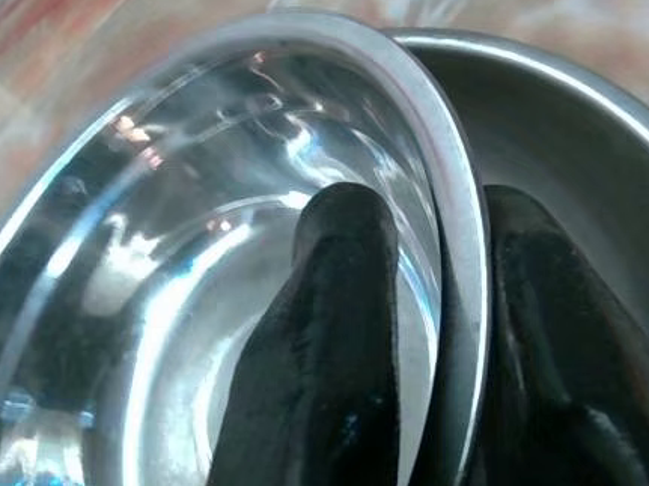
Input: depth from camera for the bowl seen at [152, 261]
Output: 16.5cm
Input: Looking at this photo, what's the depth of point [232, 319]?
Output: 15.7cm
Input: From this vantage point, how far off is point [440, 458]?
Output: 6.5cm
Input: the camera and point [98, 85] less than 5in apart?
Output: no
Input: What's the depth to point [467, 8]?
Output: 18.6cm
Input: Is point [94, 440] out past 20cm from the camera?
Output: no
